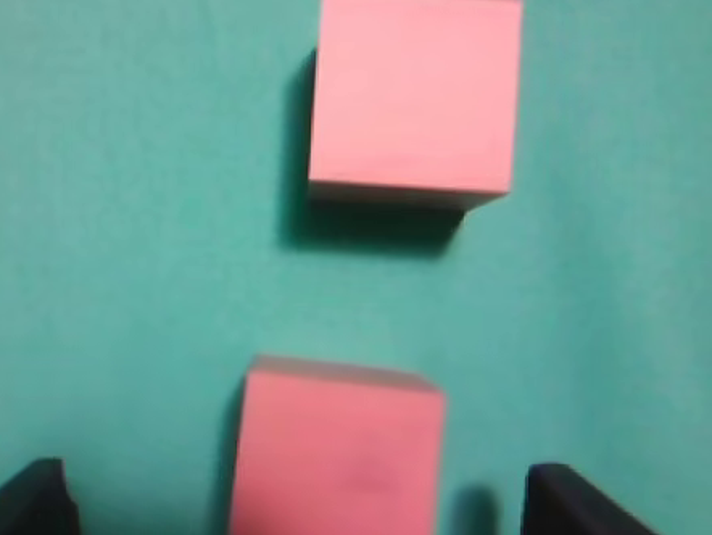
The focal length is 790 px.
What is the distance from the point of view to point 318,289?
0.488ft

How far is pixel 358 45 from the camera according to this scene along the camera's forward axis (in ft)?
0.395

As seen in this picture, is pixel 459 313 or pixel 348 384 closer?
pixel 348 384

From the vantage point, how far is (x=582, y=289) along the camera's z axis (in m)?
0.152

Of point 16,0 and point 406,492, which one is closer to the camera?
point 406,492

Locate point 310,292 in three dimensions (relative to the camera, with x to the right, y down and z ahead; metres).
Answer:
(-0.009, 0.005, 0.149)

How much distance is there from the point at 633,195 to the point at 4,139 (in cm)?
12.0

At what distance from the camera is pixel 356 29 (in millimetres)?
120

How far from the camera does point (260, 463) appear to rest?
4.66 inches

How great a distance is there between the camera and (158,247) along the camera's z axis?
148 millimetres

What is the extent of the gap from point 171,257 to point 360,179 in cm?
4.6

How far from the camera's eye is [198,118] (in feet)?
0.493

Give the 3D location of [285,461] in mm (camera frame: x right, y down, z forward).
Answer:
(-11, 29, 118)

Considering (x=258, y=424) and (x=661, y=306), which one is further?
(x=661, y=306)

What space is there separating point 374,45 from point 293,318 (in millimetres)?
53

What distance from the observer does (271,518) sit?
0.387 ft

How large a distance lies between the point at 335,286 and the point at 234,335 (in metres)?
0.021

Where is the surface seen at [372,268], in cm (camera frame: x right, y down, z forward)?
(0.3, 0.0, 15.0)

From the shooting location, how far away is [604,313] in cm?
15.2

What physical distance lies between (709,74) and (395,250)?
0.068 meters

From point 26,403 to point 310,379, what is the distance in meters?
0.061
